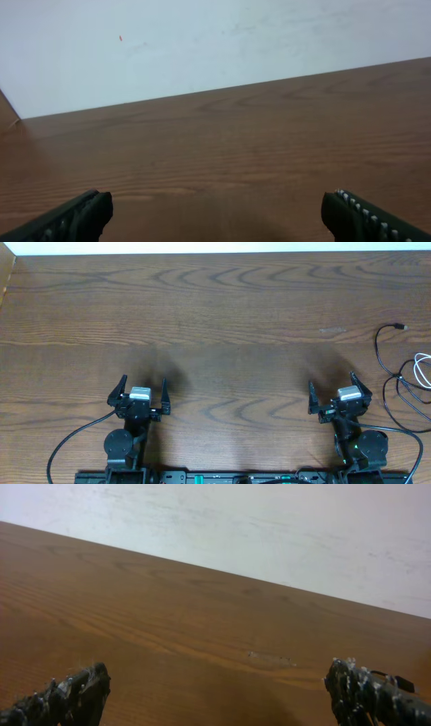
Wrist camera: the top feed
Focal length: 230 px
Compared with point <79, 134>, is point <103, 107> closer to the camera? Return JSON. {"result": false}
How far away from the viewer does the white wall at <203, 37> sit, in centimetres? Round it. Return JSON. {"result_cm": 53}
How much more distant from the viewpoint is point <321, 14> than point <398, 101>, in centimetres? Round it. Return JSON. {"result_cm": 8}
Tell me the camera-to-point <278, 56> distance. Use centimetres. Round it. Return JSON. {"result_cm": 56}
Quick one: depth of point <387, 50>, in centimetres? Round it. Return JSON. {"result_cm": 57}
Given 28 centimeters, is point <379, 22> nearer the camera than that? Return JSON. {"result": false}
